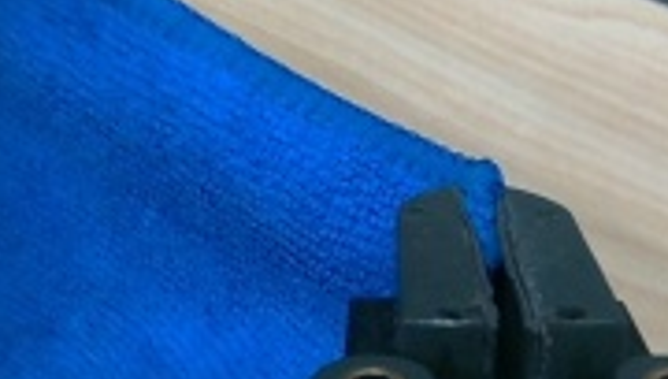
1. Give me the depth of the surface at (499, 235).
approximately 92 millimeters
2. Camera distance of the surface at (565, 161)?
approximately 259 millimeters
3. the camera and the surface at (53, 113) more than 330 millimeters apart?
nope
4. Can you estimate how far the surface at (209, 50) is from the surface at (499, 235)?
approximately 61 millimeters
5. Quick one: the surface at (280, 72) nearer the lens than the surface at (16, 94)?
yep
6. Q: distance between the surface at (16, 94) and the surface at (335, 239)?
approximately 71 millimeters
